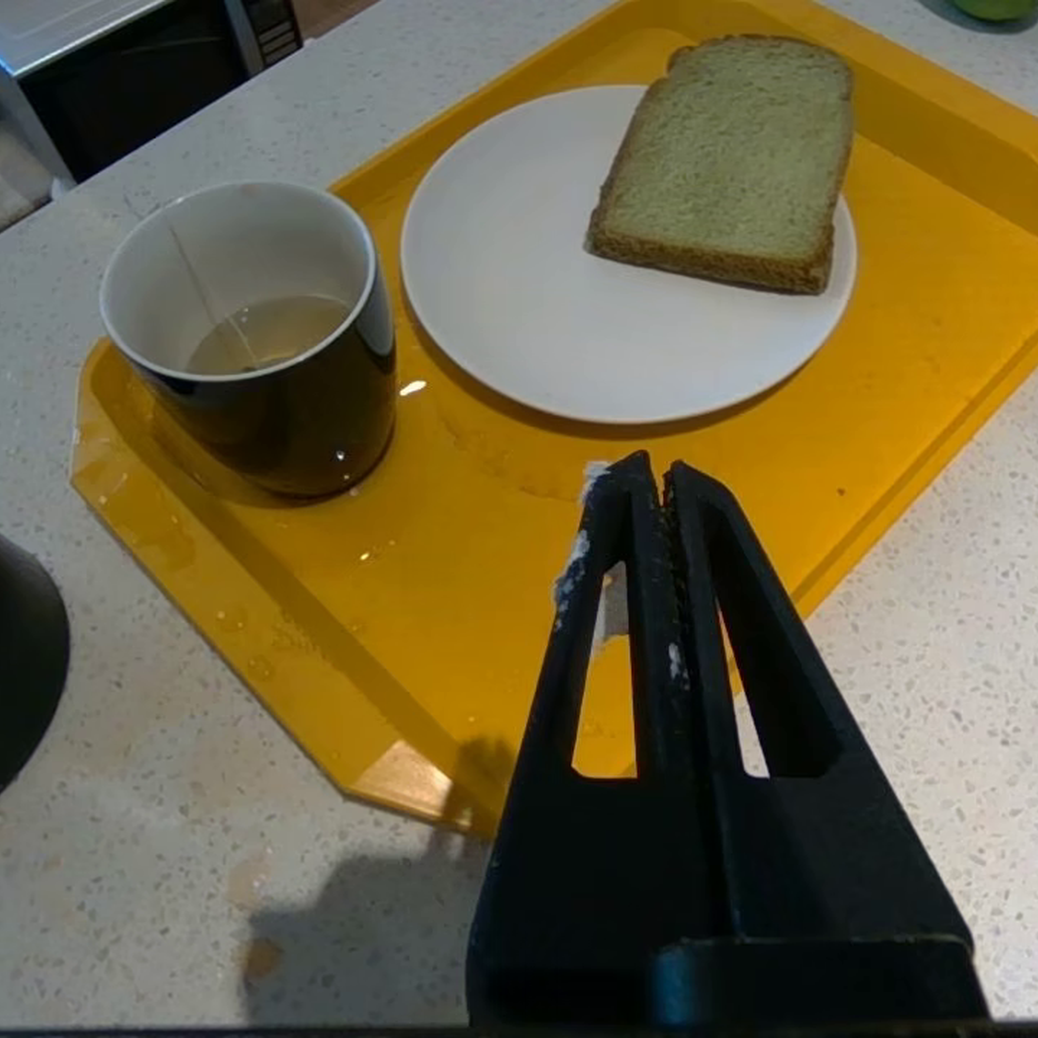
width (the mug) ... 11.4 cm
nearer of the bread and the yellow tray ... the yellow tray
